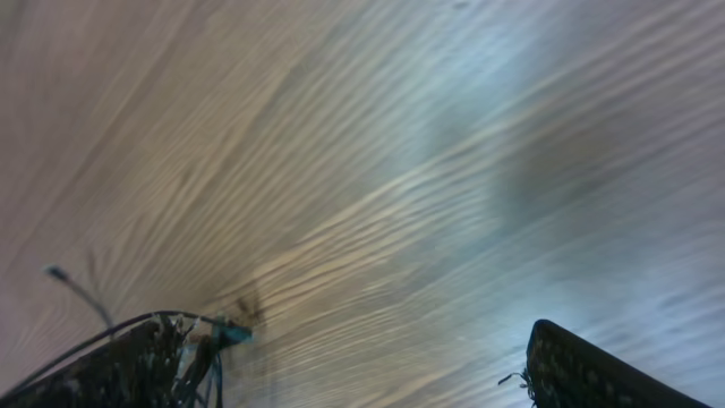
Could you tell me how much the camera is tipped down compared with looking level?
64 degrees
